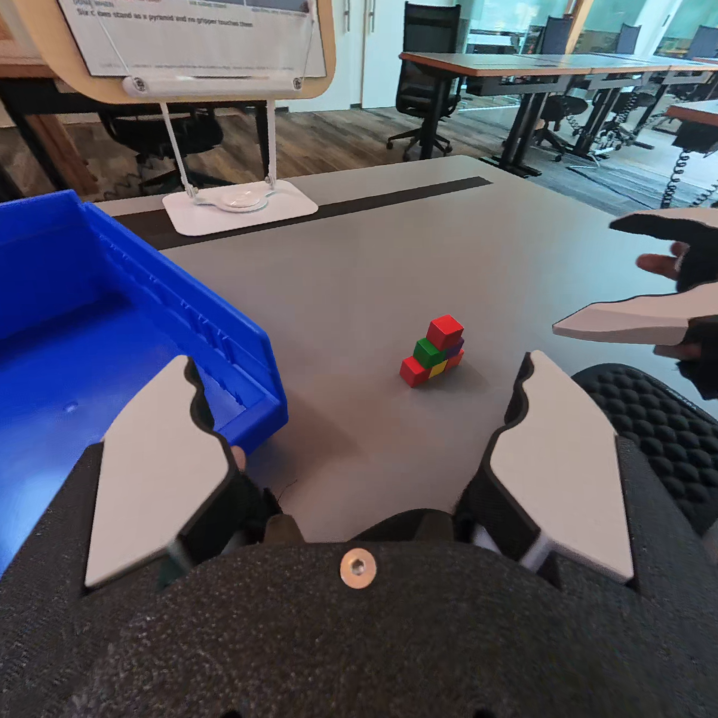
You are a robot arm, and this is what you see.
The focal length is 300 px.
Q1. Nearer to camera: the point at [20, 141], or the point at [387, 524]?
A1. Looks like the point at [387, 524].

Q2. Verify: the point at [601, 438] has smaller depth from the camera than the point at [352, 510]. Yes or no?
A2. Yes.

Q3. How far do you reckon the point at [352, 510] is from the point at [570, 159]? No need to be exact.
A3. 174 inches or so.

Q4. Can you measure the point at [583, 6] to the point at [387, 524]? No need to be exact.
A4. Looks like 201 inches.

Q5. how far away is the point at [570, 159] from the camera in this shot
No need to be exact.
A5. Its depth is about 128 inches.

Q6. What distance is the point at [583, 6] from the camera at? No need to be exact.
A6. Maybe 119 inches.

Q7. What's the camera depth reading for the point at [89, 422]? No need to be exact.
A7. It's about 9 inches away.

